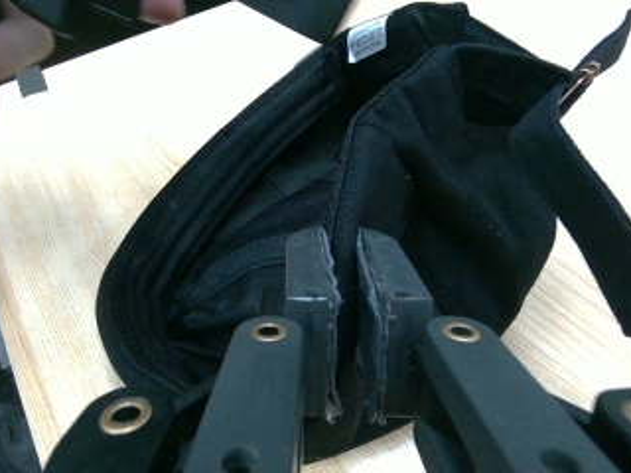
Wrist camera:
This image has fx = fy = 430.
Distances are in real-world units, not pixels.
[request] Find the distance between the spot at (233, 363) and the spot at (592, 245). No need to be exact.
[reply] 8 cm
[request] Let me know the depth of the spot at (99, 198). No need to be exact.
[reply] 25 cm
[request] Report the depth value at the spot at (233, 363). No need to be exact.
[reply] 6 cm
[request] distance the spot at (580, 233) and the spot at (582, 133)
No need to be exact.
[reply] 21 cm
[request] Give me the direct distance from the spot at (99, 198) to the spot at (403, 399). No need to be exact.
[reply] 23 cm
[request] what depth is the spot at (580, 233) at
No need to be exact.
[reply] 9 cm
